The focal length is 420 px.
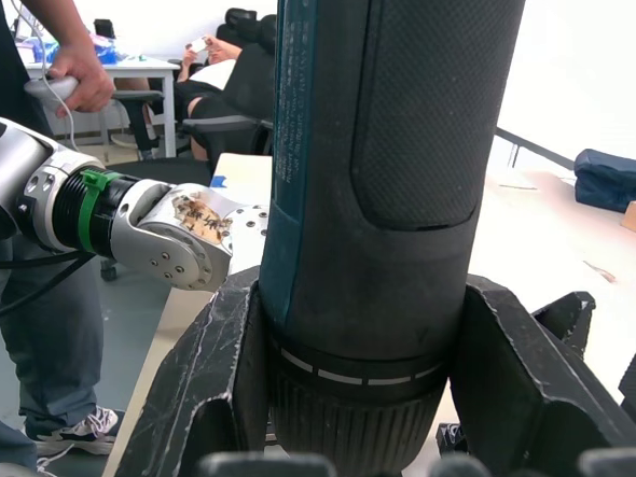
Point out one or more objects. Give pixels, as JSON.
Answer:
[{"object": "person", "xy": [46, 337]}]

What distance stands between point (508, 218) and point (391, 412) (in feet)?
1.62

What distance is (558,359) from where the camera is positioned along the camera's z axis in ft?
0.20

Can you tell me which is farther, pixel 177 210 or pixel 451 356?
pixel 177 210

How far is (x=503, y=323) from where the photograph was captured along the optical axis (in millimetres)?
69

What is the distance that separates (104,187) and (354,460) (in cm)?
23.2

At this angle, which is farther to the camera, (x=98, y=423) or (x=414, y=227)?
(x=98, y=423)

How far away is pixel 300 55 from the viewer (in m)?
0.06

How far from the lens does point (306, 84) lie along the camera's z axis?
61 mm

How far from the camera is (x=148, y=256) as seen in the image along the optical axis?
0.836ft

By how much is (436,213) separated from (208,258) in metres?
0.20

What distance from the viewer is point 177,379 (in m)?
0.06

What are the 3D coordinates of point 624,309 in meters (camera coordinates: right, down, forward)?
(0.258, 0.060, 0.348)

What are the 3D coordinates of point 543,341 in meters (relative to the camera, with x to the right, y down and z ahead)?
(0.035, 0.016, 0.065)

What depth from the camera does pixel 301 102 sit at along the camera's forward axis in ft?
0.20

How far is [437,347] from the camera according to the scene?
76mm

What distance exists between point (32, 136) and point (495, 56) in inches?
11.58

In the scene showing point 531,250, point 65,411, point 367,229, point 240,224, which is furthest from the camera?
point 65,411
